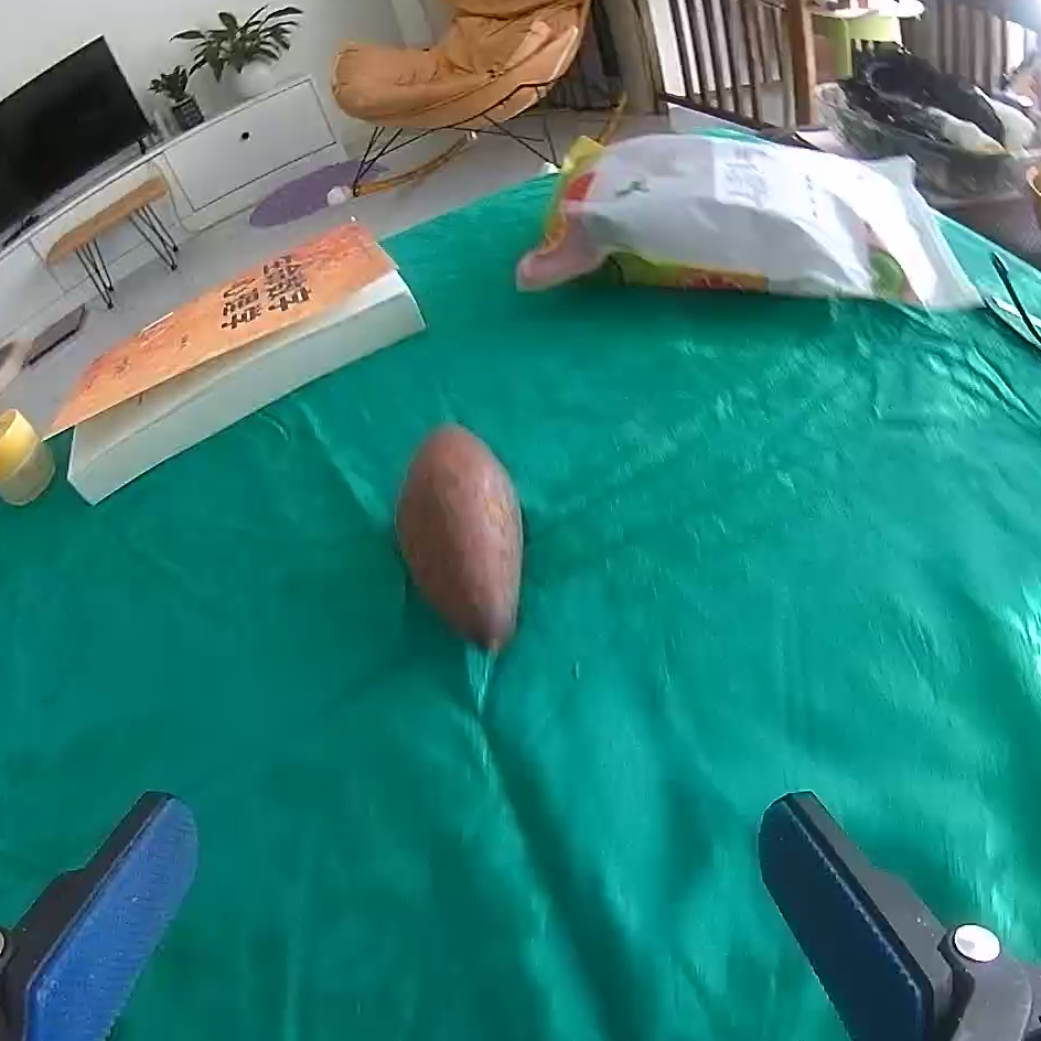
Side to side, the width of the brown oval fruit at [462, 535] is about 41 mm.
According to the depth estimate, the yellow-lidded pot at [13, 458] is 337 mm from the camera.
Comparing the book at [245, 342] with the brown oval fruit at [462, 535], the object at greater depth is the book.
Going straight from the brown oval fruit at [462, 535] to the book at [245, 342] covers 190 mm.
